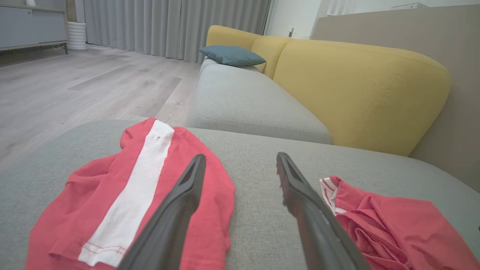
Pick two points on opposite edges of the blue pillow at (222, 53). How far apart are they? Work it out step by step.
Physical size ~ 64.4 cm
Endpoints: (199, 49), (265, 61)
Apparent size = sqrt((265 - 199)**2 + (61 - 49)**2) = 67 px
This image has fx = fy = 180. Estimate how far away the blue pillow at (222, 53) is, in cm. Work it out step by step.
Distance from the camera = focal length * physical size / apparent size = 180 * 64.4 / 67 = 173.0 cm
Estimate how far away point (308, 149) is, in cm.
45.5
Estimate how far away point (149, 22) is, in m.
3.057
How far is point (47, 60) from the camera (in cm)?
185.5
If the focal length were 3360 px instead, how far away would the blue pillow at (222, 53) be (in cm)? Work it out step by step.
Distance from the camera = focal length * physical size / apparent size = 3360 * 64.4 / 67 = 3229.6 cm
